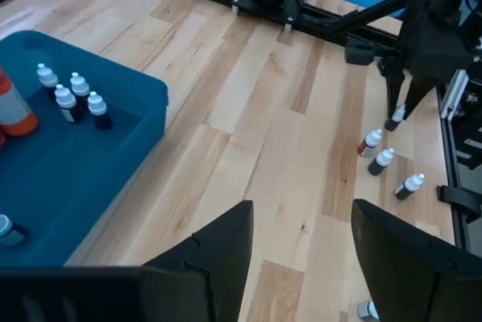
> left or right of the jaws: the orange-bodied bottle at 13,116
left
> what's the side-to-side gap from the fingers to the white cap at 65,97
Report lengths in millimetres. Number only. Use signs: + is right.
-250
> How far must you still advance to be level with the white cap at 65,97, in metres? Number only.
0.229
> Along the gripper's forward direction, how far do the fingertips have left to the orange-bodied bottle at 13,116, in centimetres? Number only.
20.2
